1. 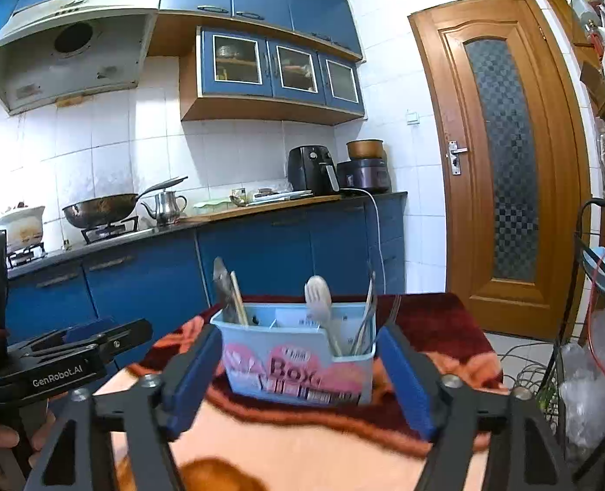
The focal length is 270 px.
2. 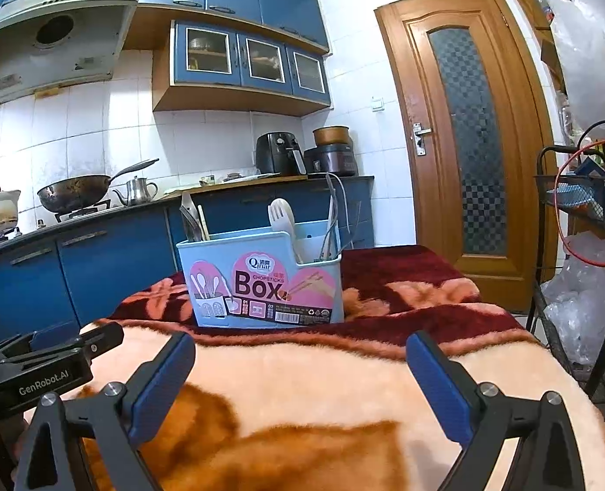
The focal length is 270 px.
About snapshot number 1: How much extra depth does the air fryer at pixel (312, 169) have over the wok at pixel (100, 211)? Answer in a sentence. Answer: The distance from the camera to the air fryer at pixel (312, 169) minus the distance to the wok at pixel (100, 211) comes out to 62 cm.
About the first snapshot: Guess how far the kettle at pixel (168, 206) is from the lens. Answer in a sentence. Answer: From where the picture was taken, the kettle at pixel (168, 206) is about 111 cm away.
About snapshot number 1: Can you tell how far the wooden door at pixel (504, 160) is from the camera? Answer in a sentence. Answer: The wooden door at pixel (504, 160) appears at a camera distance of 99 cm.
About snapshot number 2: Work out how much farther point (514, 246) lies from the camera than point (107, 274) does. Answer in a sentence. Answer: The depth offset of point (514, 246) relative to point (107, 274) is 42 cm.
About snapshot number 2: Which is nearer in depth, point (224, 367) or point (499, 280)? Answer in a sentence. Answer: In the comparison between point (224, 367) and point (499, 280), the closer to the camera is point (224, 367).
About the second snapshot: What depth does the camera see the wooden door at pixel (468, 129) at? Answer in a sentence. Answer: The depth of the wooden door at pixel (468, 129) is 109 cm.
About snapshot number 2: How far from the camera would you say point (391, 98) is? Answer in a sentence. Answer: Relative to the camera, point (391, 98) sits at a depth of 137 cm.
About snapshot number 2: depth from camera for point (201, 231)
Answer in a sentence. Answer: The depth of point (201, 231) is 34 cm.
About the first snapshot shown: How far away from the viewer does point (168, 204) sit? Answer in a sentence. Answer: The picture puts point (168, 204) at a depth of 111 cm.
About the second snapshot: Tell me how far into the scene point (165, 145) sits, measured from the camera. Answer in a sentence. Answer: The range from the camera to point (165, 145) is 120 cm.
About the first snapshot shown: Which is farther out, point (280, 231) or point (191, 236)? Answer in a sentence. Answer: Measured from the camera, the farther of point (280, 231) and point (191, 236) is point (280, 231).
